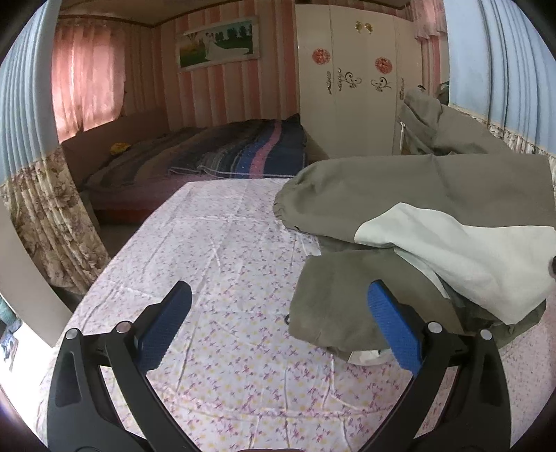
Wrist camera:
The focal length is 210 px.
**Question:** From where this photo was taken, how far away is the jacket @ (399,188)?
**Answer:** 0.8 ft

**Question:** What is the distance between the camera and the floral cloth @ (222,264)?
**Answer:** 0.9 ft

**Question:** Tell me the distance from the camera to the sleeve cuff @ (288,205).
**Answer:** 0.9 ft

**Question:** With the striped blanket @ (243,150) as zero, what's the depth of the white wardrobe @ (351,77)?
**Answer:** 1.6 ft

**Question:** Depth of the point at (181,110) minus depth of the point at (420,67)?
**Answer:** 3.9 ft

